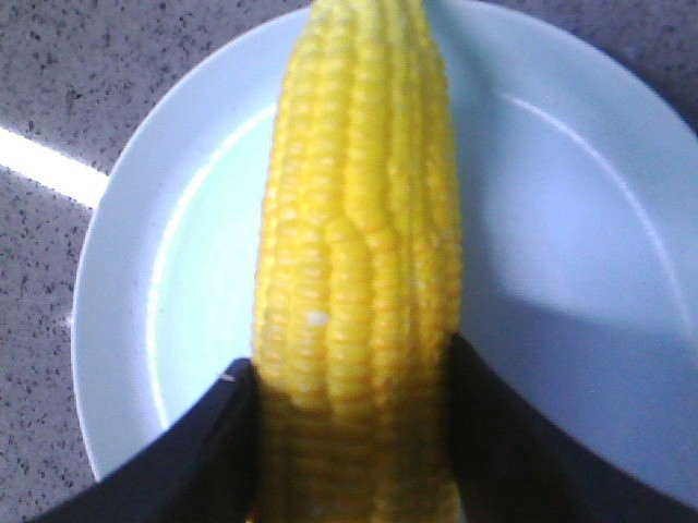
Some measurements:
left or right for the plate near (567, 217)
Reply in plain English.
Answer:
To line up with the plate near (567, 217), the gripper must shift right.
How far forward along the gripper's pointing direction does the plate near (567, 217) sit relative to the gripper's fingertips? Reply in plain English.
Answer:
The plate near (567, 217) lies ahead of the gripper tips, along the gripper axis, by 3.0 cm.
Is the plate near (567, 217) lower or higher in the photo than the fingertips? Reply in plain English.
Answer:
The plate near (567, 217) is higher in the photo.
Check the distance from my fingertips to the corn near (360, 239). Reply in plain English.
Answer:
The corn near (360, 239) lies roughly 3.6 cm from the fingertips.
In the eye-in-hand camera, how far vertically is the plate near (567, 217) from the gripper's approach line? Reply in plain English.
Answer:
The up/down move of the end effector in its own frame that lines it up with the plate near (567, 217) is 3.1 cm up.
